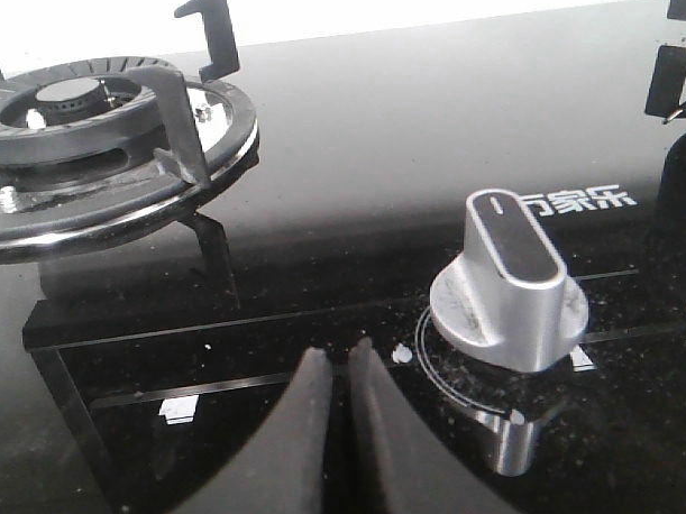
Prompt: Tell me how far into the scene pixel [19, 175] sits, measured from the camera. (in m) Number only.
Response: 0.271

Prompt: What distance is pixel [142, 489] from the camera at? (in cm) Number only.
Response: 14.3

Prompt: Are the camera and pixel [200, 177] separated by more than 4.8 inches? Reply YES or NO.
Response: YES

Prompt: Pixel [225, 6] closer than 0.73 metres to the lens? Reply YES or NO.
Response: YES

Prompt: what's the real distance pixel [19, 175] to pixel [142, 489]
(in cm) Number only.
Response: 19.4

